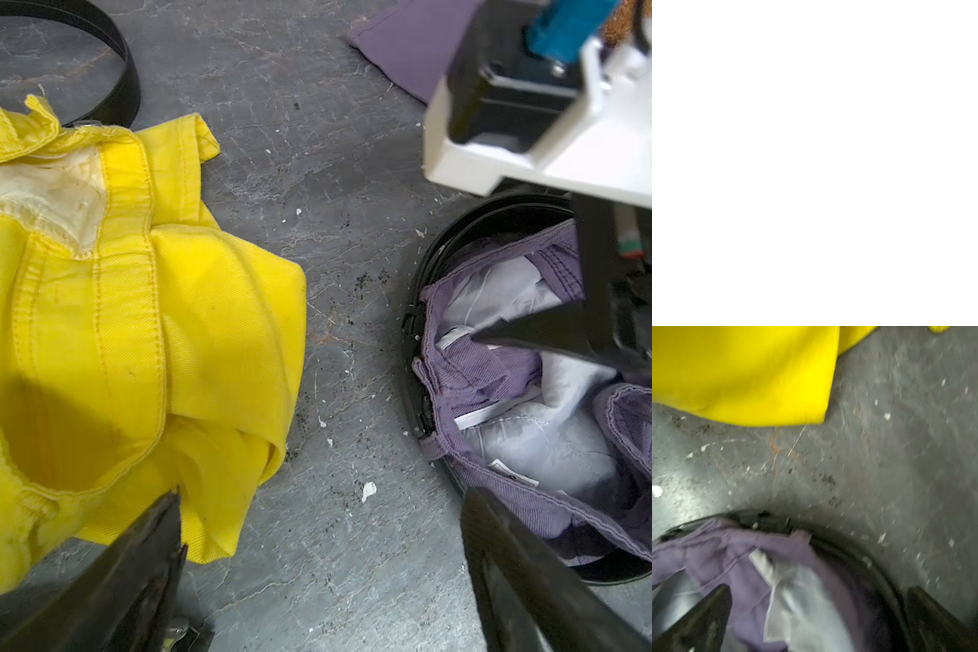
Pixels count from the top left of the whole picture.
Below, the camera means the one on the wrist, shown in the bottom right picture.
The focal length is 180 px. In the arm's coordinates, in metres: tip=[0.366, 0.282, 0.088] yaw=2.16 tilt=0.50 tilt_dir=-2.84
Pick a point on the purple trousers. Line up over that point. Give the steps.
Purple trousers: pixel (728, 551)
Where the gripper would land: (810, 550)
Offset right in the image ≈ -0.059 m
Offset up in the image ≈ 0.011 m
Image right, in the arm's axes = (cos(yaw), sin(yaw)) = (cos(2.16), sin(2.16)) = (-0.556, 0.831)
Image up, in the arm's axes = (-sin(yaw), cos(yaw)) = (-0.831, -0.556)
Move = offset right * image right + offset up * image up = -0.059 * (-0.556, 0.831) + 0.011 * (-0.831, -0.556) = (0.024, -0.055) m
New position = tip + move = (0.366, 0.282) + (0.024, -0.055) = (0.390, 0.227) m
Distance to move = sqrt(0.024^2 + (-0.055)^2) = 0.060 m
Lined up before moving (within 0.02 m)? 0.060 >= 0.02, so no
